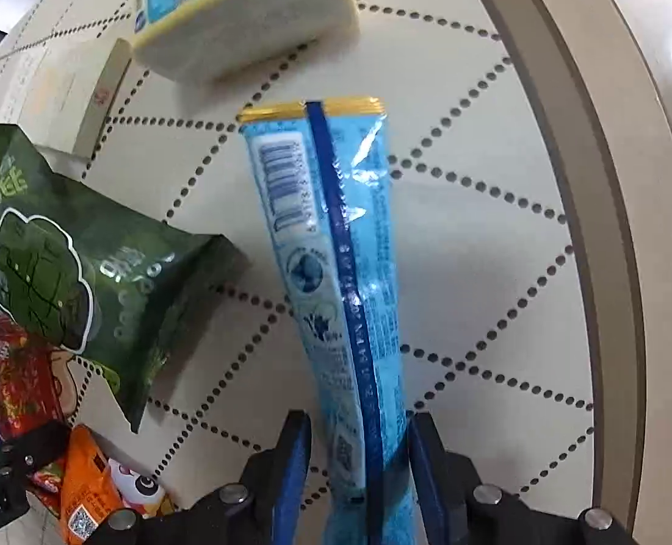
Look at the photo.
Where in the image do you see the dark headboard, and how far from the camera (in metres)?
not in the image
